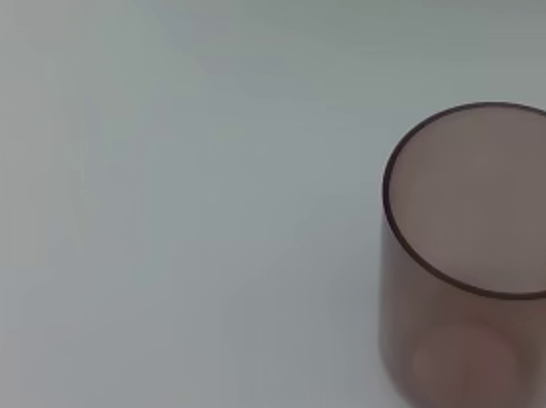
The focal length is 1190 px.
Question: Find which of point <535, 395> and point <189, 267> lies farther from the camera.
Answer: point <189, 267>

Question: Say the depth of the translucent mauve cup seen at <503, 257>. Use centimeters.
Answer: 39.6 cm

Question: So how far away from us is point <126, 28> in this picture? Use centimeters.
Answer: 50.4 cm

